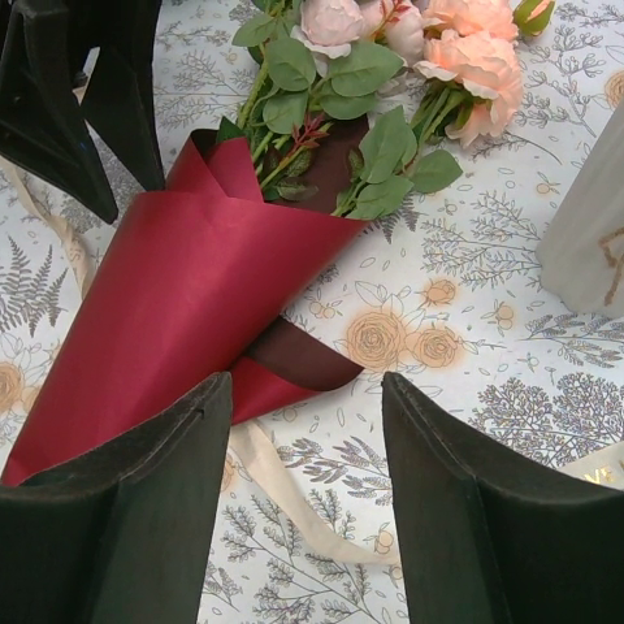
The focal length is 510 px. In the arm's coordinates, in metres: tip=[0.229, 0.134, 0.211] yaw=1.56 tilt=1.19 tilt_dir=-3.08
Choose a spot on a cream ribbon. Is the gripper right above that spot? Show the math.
Cream ribbon: pixel (616, 467)
Going straight down, the gripper lands at: (362, 438)
Offset right in the image: about 0.151 m
Offset up in the image: about -0.018 m
Image right, in the arm's axes = (cos(yaw), sin(yaw)) = (cos(1.56), sin(1.56)) = (0.011, 1.000)
Image up, in the arm's axes = (-sin(yaw), cos(yaw)) = (-1.000, 0.011)
Move = offset right * image right + offset up * image up = 0.151 * (0.011, 1.000) + (-0.018) * (-1.000, 0.011) = (0.020, 0.151) m
New position = tip + move = (0.229, 0.134) + (0.020, 0.151) = (0.249, 0.285) m
Length of the move = sqrt(0.020^2 + 0.151^2) = 0.152 m
Lined up (within 0.02 m)? 0.152 >= 0.02, so no
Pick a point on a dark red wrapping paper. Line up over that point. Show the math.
Dark red wrapping paper: pixel (207, 260)
Going straight down, the gripper lands at: (362, 438)
Offset right in the image: about -0.087 m
Offset up in the image: about 0.102 m
Image right, in the arm's axes = (cos(yaw), sin(yaw)) = (cos(1.56), sin(1.56)) = (0.011, 1.000)
Image up, in the arm's axes = (-sin(yaw), cos(yaw)) = (-1.000, 0.011)
Move = offset right * image right + offset up * image up = -0.087 * (0.011, 1.000) + 0.102 * (-1.000, 0.011) = (-0.103, -0.086) m
New position = tip + move = (0.229, 0.134) + (-0.103, -0.086) = (0.126, 0.048) m
Length of the move = sqrt((-0.103)^2 + (-0.086)^2) = 0.134 m
Lined up before moving (within 0.02 m)? 0.134 >= 0.02, so no
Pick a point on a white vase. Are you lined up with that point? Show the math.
White vase: pixel (614, 187)
Going straight down, the gripper lands at: (362, 438)
Offset right in the image: about 0.124 m
Offset up in the image: about 0.097 m
Image right, in the arm's axes = (cos(yaw), sin(yaw)) = (cos(1.56), sin(1.56)) = (0.011, 1.000)
Image up, in the arm's axes = (-sin(yaw), cos(yaw)) = (-1.000, 0.011)
Move = offset right * image right + offset up * image up = 0.124 * (0.011, 1.000) + 0.097 * (-1.000, 0.011) = (-0.096, 0.125) m
New position = tip + move = (0.229, 0.134) + (-0.096, 0.125) = (0.133, 0.259) m
Length of the move = sqrt((-0.096)^2 + 0.125^2) = 0.158 m
Lined up (within 0.02 m)? 0.158 >= 0.02, so no
